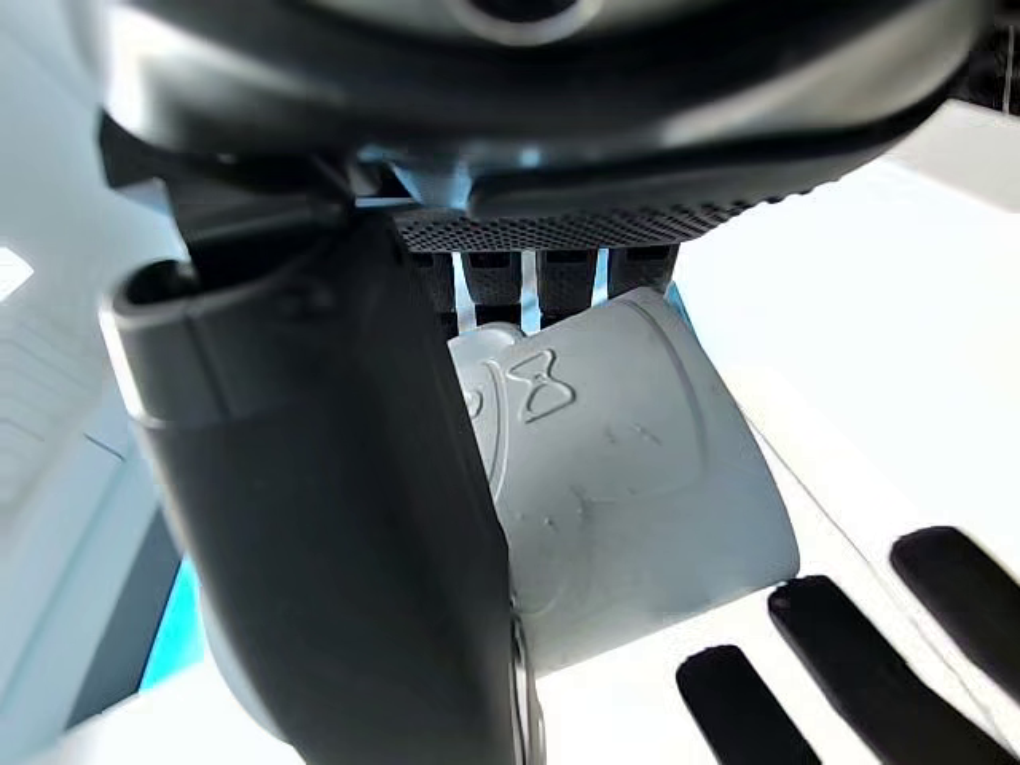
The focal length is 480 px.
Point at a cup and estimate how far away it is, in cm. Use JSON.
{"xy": [614, 464], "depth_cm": 9.7}
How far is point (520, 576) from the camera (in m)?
0.093
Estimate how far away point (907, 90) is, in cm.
4.9
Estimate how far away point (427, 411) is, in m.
0.061
